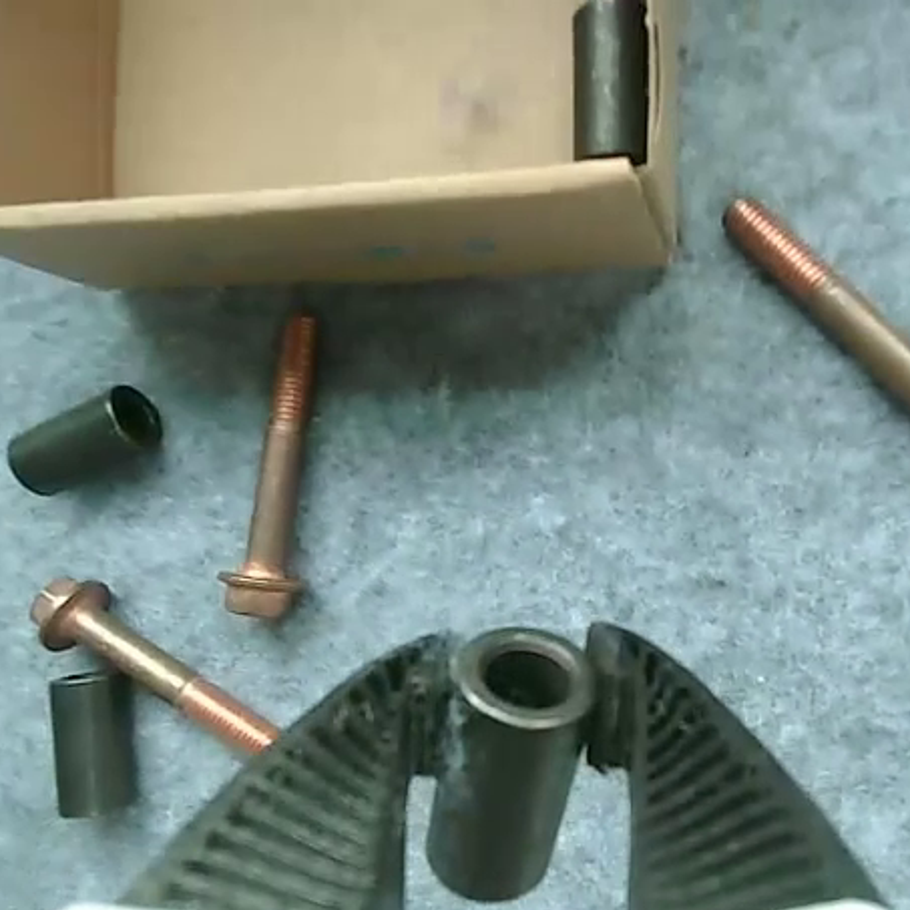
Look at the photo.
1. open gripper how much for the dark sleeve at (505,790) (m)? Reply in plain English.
A grasp on the dark sleeve at (505,790) requires a jaw opening of about 0.017 meters.
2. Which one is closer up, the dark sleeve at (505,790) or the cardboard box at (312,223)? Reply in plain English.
In the depth comparison of the dark sleeve at (505,790) and the cardboard box at (312,223), the closer one is the dark sleeve.
